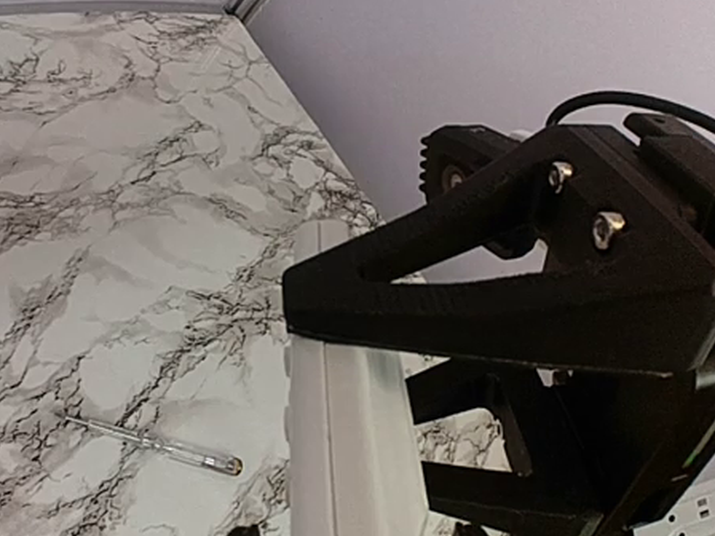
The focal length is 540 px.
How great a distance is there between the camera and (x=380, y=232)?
10.6 cm

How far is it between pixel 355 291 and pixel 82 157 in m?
0.388

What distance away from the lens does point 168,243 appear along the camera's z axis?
41.9 centimetres

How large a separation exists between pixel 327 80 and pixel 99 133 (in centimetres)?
34.5

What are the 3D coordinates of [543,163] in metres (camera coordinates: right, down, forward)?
(0.039, -0.022, 0.108)

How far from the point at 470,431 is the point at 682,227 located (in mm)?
507

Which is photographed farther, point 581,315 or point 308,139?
point 308,139

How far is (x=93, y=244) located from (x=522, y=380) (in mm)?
334

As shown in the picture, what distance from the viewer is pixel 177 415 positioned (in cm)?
35.1

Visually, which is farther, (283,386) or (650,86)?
(650,86)

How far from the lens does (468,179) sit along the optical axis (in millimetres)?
111

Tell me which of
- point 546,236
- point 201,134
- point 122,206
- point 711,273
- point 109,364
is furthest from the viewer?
point 201,134

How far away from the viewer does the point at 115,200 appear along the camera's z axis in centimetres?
40.3

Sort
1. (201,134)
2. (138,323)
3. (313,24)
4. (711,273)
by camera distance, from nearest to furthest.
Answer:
(711,273) → (138,323) → (201,134) → (313,24)

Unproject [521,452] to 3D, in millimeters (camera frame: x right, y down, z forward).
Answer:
(44, 49, 134)

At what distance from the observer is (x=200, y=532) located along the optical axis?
1.035 feet

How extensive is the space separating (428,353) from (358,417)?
1.7 centimetres

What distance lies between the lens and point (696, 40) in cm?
44.5

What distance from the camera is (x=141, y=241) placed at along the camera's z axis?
402mm

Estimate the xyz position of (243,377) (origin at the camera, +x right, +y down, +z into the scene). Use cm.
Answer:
(-8.8, 8.4, 40.4)

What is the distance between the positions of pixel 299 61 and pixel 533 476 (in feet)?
2.212

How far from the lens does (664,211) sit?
0.087 m

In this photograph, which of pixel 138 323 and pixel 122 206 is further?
pixel 122 206
